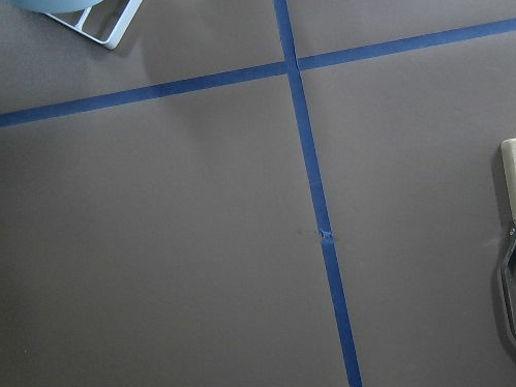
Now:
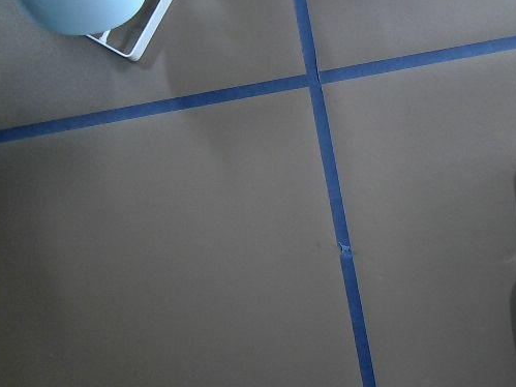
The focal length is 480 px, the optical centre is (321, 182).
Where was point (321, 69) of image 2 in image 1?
[299, 56]
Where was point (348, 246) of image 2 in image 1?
[330, 232]
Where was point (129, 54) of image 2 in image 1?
[106, 41]
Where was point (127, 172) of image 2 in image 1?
[104, 161]
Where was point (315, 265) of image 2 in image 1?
[297, 252]
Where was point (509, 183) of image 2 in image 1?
[486, 167]
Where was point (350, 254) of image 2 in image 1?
[331, 240]
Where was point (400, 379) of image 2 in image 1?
[384, 365]
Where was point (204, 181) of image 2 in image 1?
[182, 169]
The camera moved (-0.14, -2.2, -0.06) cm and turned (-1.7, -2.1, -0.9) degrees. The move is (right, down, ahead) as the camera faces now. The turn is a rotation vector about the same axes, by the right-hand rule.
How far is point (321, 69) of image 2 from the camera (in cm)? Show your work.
In image 1: (299, 56)
Lens distortion: small
With the camera's turn undone = (299, 56) rotated by (1.7, 2.1, 0.9) degrees = (319, 41)
Disparity in y = 41 - 69 = -28 px
Pixels from centre = 41 - 182 = -141 px
Depth = (focal length * move down - pixels from centre * move ahead) / disparity = (480 * (-2.2) - (-141) * (-0.06)) / (-28) = (-1056 - 8.46) / (-28) = -1064.46 / (-28) = 38.0 cm
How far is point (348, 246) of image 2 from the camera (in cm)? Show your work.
In image 1: (330, 232)
Lens distortion: small
With the camera's turn undone = (330, 232) rotated by (1.7, 2.1, 0.9) degrees = (347, 218)
Disparity in y = 218 - 246 = -28 px
Pixels from centre = 218 - 182 = 36 px
Depth = (focal length * move down - pixels from centre * move ahead) / disparity = (480 * (-2.2) - 36 * (-0.06)) / (-28) = (-1056 - (-2.16)) / (-28) = -1053.84 / (-28) = 37.6 cm
